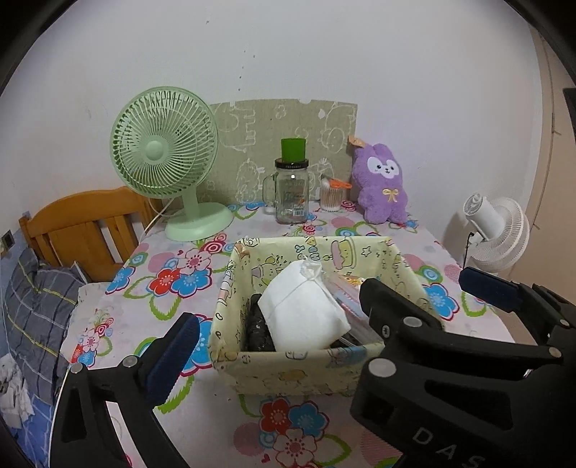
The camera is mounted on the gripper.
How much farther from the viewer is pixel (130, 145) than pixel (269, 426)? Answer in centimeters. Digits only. 10.7
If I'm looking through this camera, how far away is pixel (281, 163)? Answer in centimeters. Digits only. 42.4
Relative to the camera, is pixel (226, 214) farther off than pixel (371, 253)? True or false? True.
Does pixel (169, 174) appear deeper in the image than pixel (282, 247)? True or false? True.
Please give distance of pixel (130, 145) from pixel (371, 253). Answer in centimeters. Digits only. 42.3
